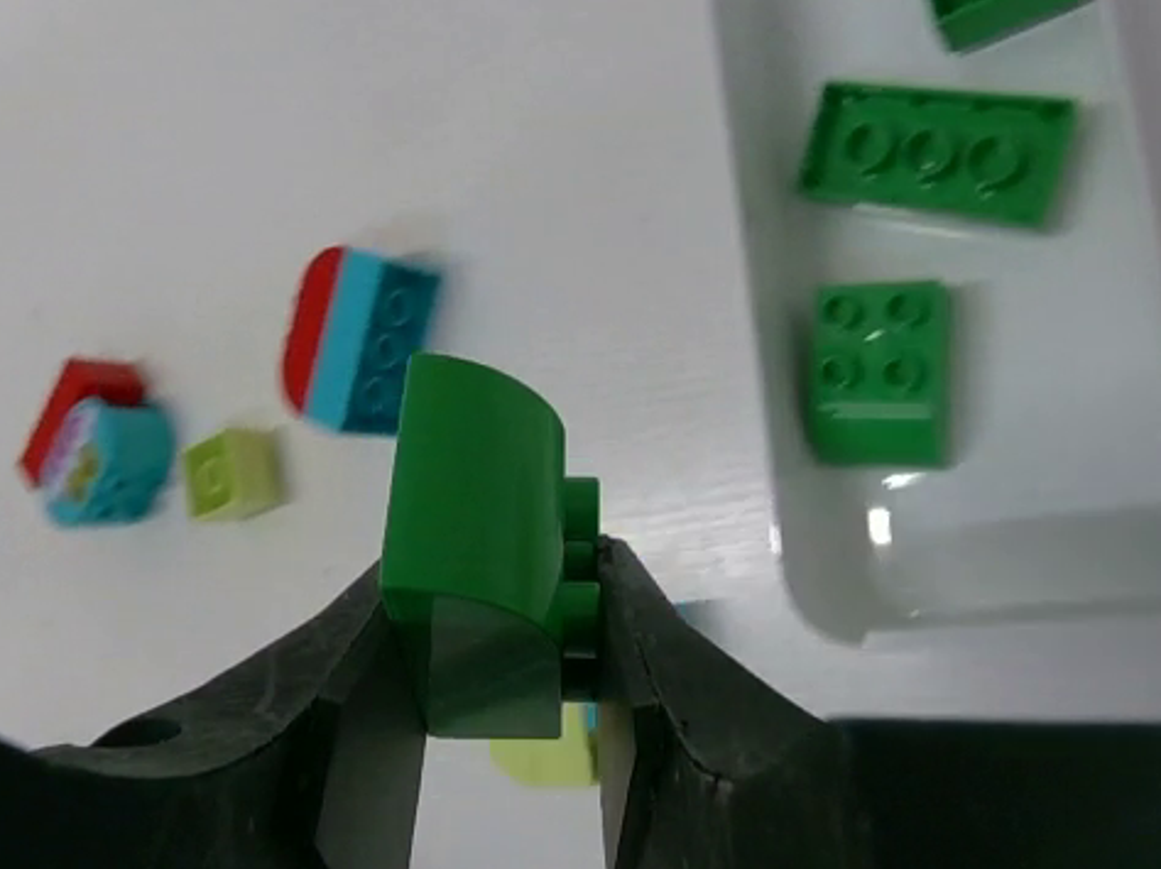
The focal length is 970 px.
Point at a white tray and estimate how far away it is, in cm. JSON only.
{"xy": [750, 223], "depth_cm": 24.6}
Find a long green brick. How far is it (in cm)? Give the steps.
Position in the image: (939, 155)
Opposite edges: (808, 140), (1062, 165)
Apparent size = √((1062 - 808)² + (165 - 140)²) = 255 px
Physical size ≈ 6.4 cm
Distance from the camera = focal length × physical size / apparent size = 970 × 6.4 / 255 = 24.3 cm
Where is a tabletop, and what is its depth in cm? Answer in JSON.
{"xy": [236, 101], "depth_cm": 42.1}
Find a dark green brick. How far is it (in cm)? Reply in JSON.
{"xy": [469, 505], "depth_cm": 11.0}
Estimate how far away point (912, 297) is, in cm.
23.7
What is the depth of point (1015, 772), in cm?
3.3
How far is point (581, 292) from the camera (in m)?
0.318
